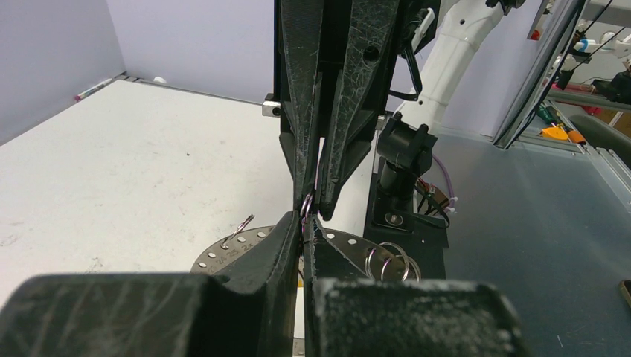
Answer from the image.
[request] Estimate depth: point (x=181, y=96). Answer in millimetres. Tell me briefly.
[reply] Maybe 826mm.
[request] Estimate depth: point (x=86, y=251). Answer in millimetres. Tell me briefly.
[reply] Maybe 455mm.
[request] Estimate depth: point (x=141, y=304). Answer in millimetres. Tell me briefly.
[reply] Maybe 32mm.
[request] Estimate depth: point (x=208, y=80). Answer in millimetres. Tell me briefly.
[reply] Maybe 891mm.
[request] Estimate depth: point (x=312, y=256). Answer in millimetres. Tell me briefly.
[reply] Maybe 91mm.
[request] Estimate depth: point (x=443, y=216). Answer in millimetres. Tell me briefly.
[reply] Maybe 567mm.
